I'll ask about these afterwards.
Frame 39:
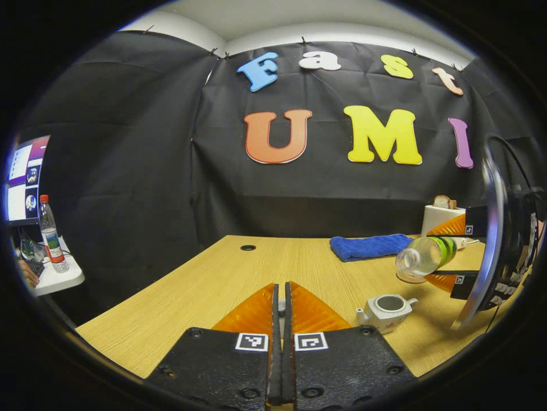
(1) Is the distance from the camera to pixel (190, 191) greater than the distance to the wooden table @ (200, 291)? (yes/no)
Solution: Yes.
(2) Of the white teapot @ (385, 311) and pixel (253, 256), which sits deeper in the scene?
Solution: Pixel (253, 256).
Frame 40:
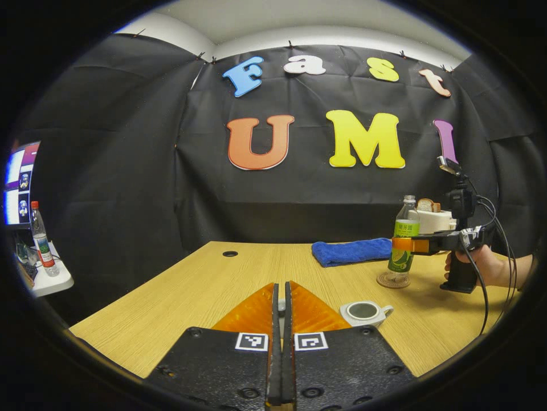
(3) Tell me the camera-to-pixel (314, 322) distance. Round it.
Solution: About 8 centimetres.
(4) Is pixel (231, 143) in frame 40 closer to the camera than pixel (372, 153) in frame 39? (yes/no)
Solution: No.
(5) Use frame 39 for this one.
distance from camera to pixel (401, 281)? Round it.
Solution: About 31 centimetres.
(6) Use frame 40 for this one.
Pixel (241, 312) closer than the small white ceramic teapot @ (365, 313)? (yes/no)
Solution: Yes.
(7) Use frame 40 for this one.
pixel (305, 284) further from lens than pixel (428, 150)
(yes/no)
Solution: No.
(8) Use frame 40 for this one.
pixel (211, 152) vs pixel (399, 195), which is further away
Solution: Pixel (211, 152).
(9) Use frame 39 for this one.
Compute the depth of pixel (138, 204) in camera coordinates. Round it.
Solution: About 56 centimetres.
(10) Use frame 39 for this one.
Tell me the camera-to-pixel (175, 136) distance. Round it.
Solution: About 69 centimetres.
